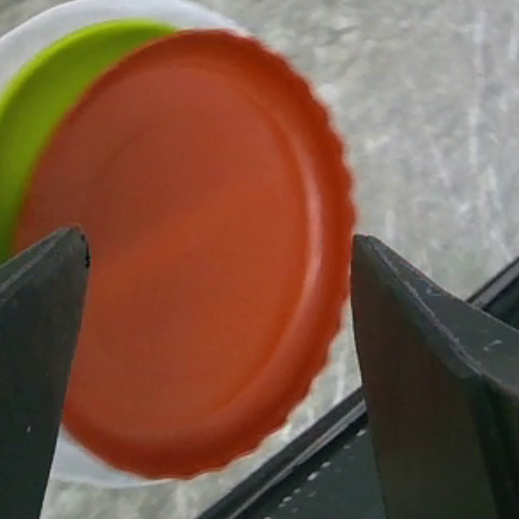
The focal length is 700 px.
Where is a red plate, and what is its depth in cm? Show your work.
Pixel: (199, 169)
Edges: (140, 51), (247, 450)
Span in the image = √((247 − 140)² + (450 − 51)²) = 413 px
Physical span ≈ 16.8 cm
Depth = focal length × physical span / span in the image = 700 × 16.8 / 413 = 28.5 cm
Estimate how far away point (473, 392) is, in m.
0.070
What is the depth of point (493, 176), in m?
0.510
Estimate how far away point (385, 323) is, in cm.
11.4
